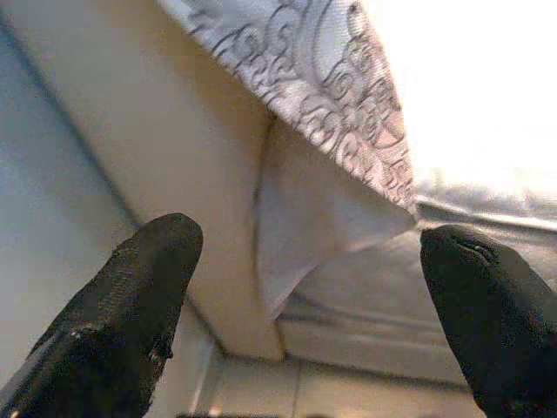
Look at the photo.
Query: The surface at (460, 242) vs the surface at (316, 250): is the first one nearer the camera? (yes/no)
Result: Yes.
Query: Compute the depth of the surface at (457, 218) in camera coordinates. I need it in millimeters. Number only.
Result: 330
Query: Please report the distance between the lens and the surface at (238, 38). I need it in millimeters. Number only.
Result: 167
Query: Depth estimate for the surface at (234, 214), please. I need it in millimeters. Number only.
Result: 350
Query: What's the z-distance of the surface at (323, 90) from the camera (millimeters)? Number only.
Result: 204
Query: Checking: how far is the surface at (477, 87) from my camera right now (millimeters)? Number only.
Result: 342
